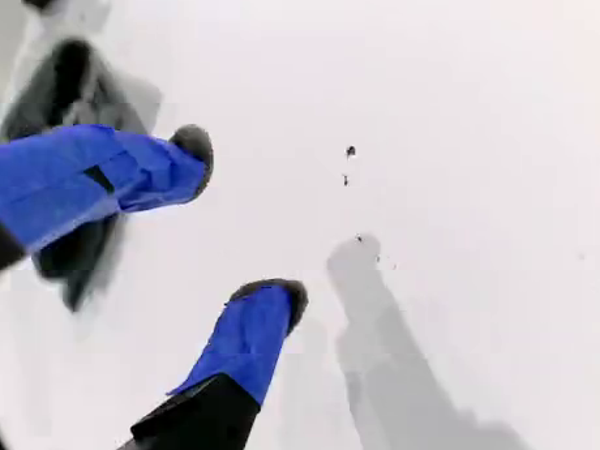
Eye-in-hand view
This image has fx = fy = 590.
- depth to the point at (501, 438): 11.1 centimeters.
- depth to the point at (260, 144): 19.9 centimeters.
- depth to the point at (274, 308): 12.7 centimeters.
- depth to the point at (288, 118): 19.0 centimeters.
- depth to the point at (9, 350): 36.2 centimeters.
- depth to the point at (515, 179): 12.3 centimeters.
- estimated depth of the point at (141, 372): 22.7 centimeters.
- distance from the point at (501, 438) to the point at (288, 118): 11.7 centimeters.
